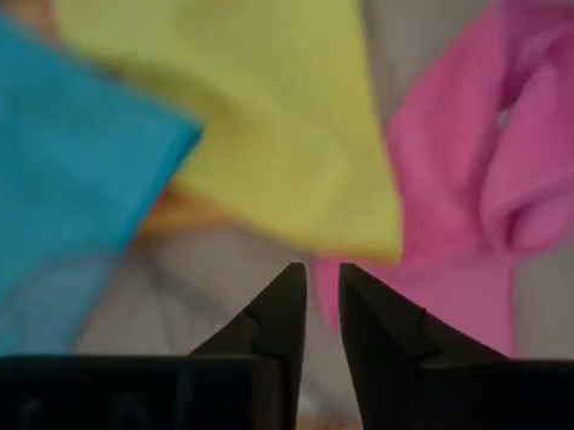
<question>To line the tool tip up with the yellow towel at pixel <255, 61>, do you move up or down in the image? Answer in JSON.</question>
<answer>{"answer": "up"}</answer>
<question>To line the tool tip up with the pink towel at pixel <520, 123>, do you move up or down in the image? Answer in JSON.</question>
<answer>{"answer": "up"}</answer>
<question>sideways move needed to align with the yellow towel at pixel <255, 61>? Give it in cm. Answer in JSON. Count right as positive.</question>
<answer>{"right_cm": -3.1}</answer>
<question>Estimate how much forward motion is left before the fingertips come level with the yellow towel at pixel <255, 61>. Give it in cm. Answer in JSON.</question>
<answer>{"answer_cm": 12.4}</answer>
<question>left/right distance from the fingertips to the pink towel at pixel <520, 123>
Give it in cm. Answer in JSON. Positive means right.</question>
<answer>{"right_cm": 11.5}</answer>
<question>tcp to the pink towel at pixel <520, 123> along the approach axis, how far
Give it in cm. Answer in JSON.</question>
<answer>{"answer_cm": 12.2}</answer>
